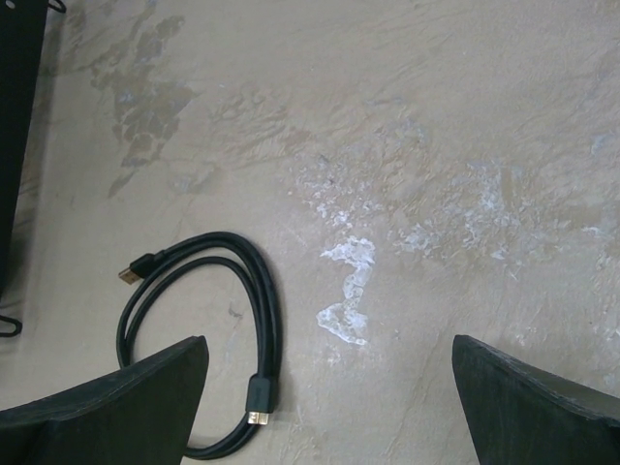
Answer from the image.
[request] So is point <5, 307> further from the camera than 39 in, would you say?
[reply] Nope
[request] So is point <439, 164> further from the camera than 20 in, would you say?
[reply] Nope
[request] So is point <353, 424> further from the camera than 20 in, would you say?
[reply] Nope
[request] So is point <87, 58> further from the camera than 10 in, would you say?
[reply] Yep
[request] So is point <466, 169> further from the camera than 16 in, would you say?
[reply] Nope
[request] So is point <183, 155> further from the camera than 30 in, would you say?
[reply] Nope
